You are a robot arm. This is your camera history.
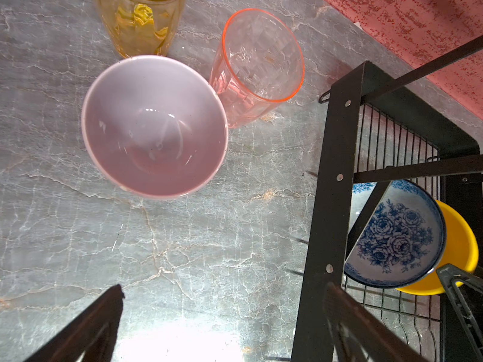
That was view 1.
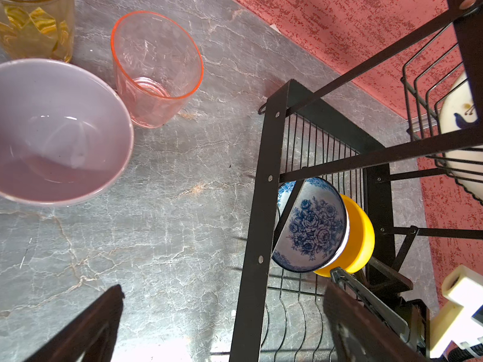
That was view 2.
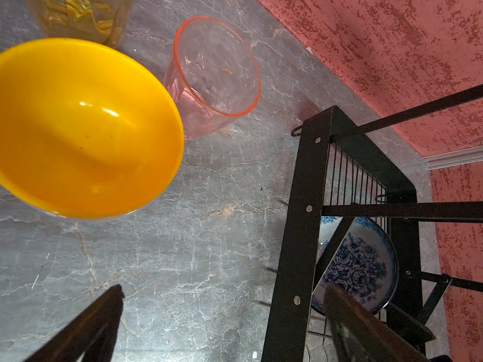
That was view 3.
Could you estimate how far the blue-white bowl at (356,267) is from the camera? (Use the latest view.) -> approx. 0.242 m
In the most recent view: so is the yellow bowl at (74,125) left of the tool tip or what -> yep
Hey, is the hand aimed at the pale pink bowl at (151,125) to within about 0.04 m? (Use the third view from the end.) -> nope
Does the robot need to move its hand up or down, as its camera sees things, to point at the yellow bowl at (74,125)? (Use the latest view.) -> up
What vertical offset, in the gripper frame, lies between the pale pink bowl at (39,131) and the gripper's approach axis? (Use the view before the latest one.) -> up: 0.035 m
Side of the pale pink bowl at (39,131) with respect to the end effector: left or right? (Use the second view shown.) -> left
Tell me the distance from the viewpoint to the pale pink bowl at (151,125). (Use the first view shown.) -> approx. 0.226 m
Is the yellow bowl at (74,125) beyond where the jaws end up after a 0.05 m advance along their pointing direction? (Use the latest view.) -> yep
